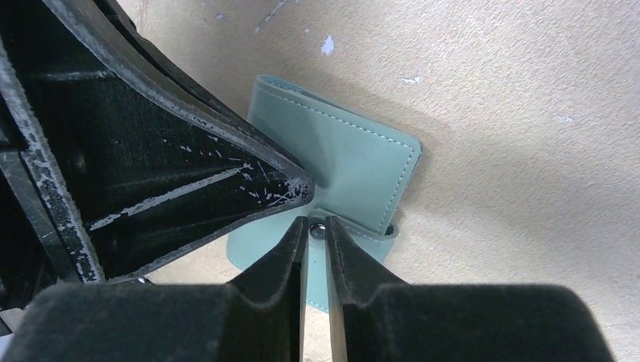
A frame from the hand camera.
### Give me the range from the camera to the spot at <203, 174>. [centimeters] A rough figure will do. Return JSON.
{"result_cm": 11}

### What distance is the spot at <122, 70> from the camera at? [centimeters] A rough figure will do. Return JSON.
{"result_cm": 8}

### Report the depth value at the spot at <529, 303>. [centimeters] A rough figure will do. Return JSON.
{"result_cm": 3}

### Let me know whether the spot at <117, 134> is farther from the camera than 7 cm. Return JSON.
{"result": true}

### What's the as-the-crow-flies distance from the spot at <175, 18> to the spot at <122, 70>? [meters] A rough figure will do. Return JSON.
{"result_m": 0.10}

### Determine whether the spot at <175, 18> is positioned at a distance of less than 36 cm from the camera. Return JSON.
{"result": true}

